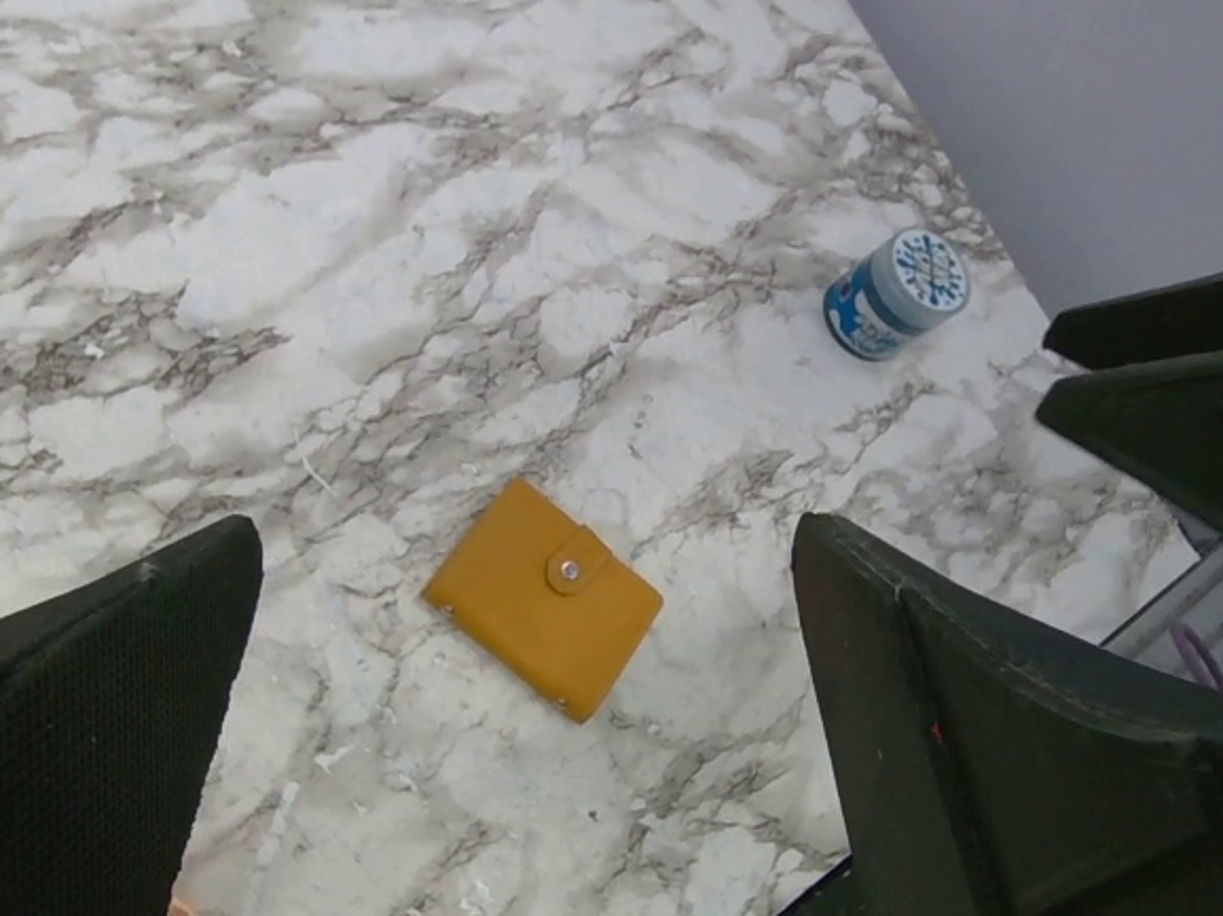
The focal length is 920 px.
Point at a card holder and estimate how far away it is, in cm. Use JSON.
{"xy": [534, 587], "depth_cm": 46.1}
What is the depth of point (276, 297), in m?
0.483
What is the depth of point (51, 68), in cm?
48.2
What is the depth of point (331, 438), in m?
0.467
